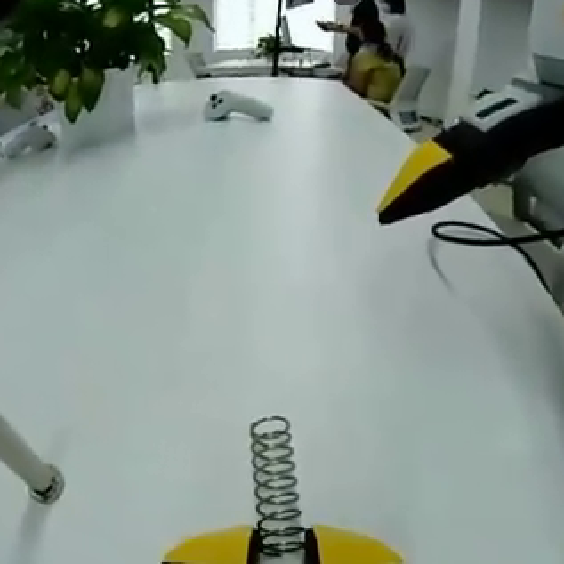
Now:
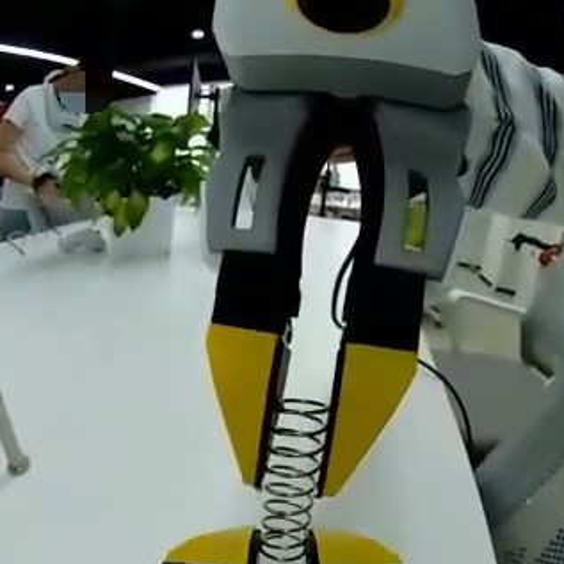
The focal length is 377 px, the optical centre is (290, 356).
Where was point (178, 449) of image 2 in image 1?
[278, 384]
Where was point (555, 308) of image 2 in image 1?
[551, 168]
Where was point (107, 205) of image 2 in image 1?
[55, 90]
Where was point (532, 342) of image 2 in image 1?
[527, 198]
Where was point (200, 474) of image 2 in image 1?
[329, 418]
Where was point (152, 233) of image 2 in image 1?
[111, 110]
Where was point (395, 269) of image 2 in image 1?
moved
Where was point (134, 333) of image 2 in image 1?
[131, 225]
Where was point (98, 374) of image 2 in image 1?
[106, 293]
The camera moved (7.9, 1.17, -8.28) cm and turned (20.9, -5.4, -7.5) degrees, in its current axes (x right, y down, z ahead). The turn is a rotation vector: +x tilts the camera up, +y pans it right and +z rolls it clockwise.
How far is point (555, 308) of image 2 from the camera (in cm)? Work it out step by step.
Same point in image 1: (551, 168)
Lens distortion: too large to triangulate
Estimated depth ≈ 94.2 cm
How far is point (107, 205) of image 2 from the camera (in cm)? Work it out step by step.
Same point in image 1: (55, 90)
Lens distortion: too large to triangulate
Estimated depth ≈ 59.3 cm
